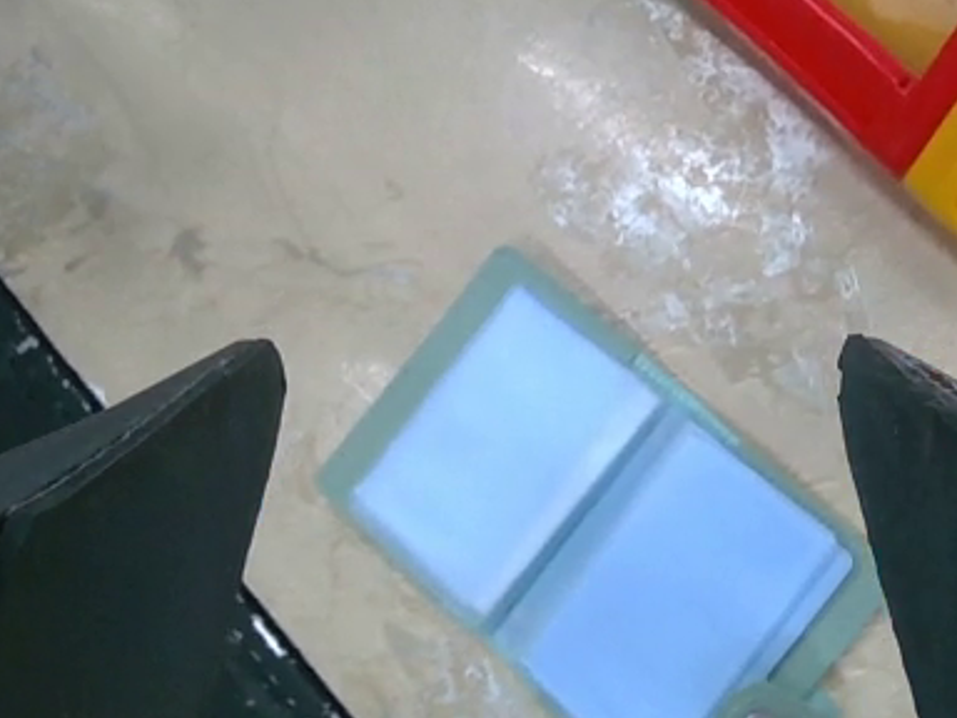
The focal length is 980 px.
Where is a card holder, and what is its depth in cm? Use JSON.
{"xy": [674, 597], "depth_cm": 29.0}
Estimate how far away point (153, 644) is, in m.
0.105
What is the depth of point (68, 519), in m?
0.086
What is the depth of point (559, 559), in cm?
30.4
